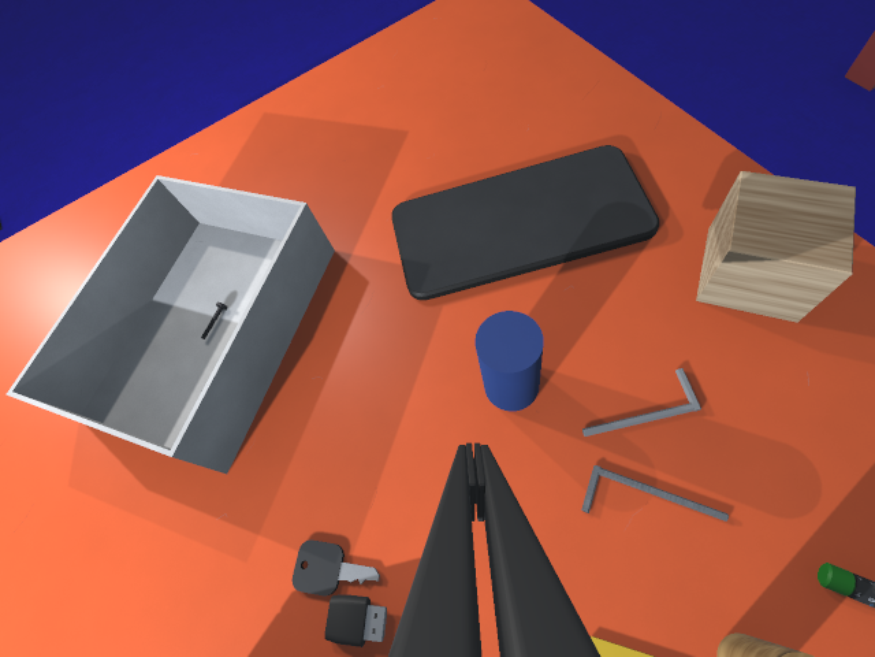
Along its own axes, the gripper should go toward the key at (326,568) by 2.7 inches left and 4.0 inches down.
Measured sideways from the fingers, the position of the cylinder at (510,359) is 0.8 inches right.
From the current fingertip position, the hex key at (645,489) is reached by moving 3.5 inches right, 2.4 inches down and 2.3 inches forward.
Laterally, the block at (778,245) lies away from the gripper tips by 5.8 inches right.
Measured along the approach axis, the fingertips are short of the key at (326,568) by 1.9 inches.
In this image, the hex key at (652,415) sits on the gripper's right.
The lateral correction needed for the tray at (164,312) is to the left.
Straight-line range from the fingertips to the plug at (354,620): 4.9 inches.
